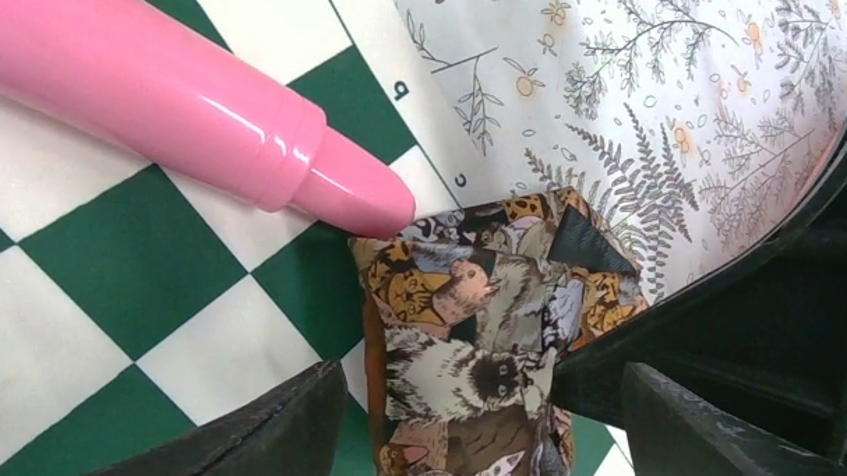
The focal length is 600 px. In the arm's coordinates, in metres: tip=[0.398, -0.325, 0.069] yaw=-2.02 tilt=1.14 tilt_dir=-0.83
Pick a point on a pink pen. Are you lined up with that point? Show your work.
Pink pen: pixel (31, 25)
Going straight down, the gripper lands at: (477, 376)
Gap right in the picture ~ -0.095 m
Gap up in the picture ~ 0.068 m
Picture right, in the arm's axes = (cos(yaw), sin(yaw)) = (cos(-2.02), sin(-2.02)) = (-0.434, -0.901)
Picture up, in the arm's axes = (-sin(yaw), cos(yaw)) = (0.901, -0.434)
Move = gap right * picture right + gap up * picture up = -0.095 * (-0.434, -0.901) + 0.068 * (0.901, -0.434) = (0.102, 0.056) m
Goal = tip + move = (0.398, -0.325) + (0.102, 0.056) = (0.500, -0.269) m
Distance to move = sqrt(0.102**2 + 0.056**2) = 0.116 m
Lined up (within 0.02 m)? 0.116 >= 0.02, so no
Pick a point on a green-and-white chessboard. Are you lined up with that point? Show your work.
Green-and-white chessboard: pixel (113, 302)
Going straight down, the gripper lands at: (477, 376)
Gap right in the picture ~ -0.074 m
Gap up in the picture ~ 0.018 m
Picture right, in the arm's axes = (cos(yaw), sin(yaw)) = (cos(-2.02), sin(-2.02)) = (-0.434, -0.901)
Picture up, in the arm's axes = (-sin(yaw), cos(yaw)) = (0.901, -0.434)
Move = gap right * picture right + gap up * picture up = -0.074 * (-0.434, -0.901) + 0.018 * (0.901, -0.434) = (0.048, 0.059) m
Goal = tip + move = (0.398, -0.325) + (0.048, 0.059) = (0.446, -0.266) m
Distance to move = sqrt(0.048**2 + 0.059**2) = 0.076 m
Lined up (within 0.02 m)? 0.076 >= 0.02, so no
